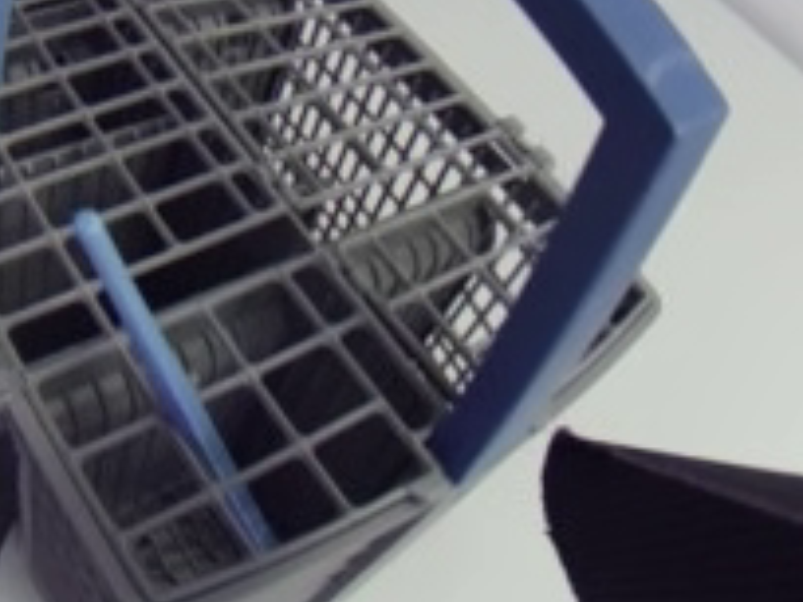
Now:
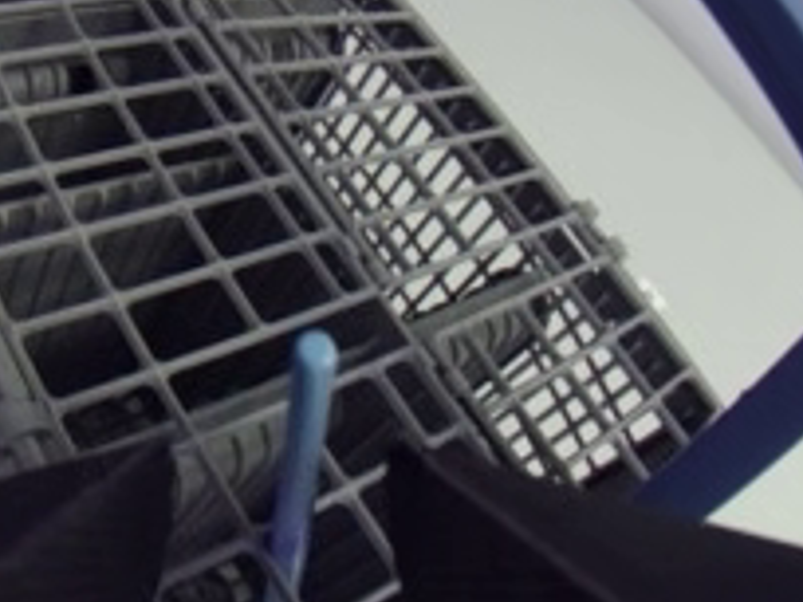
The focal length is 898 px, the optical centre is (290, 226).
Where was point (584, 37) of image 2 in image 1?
out of view
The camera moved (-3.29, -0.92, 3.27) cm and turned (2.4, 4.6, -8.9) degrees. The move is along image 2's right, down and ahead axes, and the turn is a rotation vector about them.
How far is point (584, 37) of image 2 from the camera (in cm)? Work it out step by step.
In image 1: out of view, so can't triangulate
Depth by eye ≈ 57.1 cm
